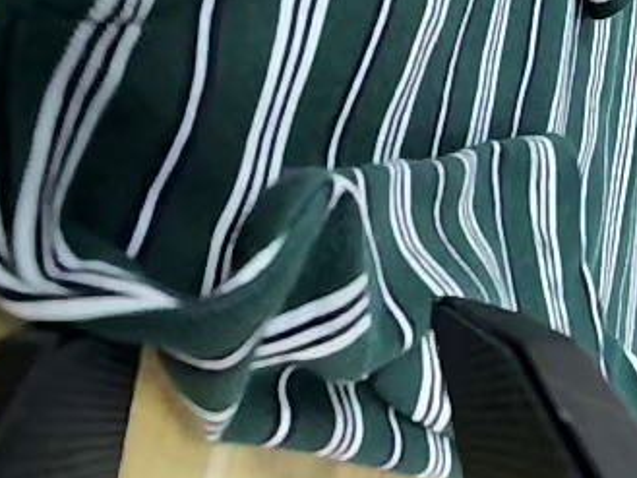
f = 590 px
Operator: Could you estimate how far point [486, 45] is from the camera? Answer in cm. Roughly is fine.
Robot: ~18 centimetres.
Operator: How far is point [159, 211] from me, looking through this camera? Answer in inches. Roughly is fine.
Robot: ~4 inches.
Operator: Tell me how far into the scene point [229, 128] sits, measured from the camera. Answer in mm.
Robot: ~104 millimetres.
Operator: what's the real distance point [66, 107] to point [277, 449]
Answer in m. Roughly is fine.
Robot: ~0.09 metres.
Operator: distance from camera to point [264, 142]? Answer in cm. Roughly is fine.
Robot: ~11 centimetres.
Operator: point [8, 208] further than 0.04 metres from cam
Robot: Yep.
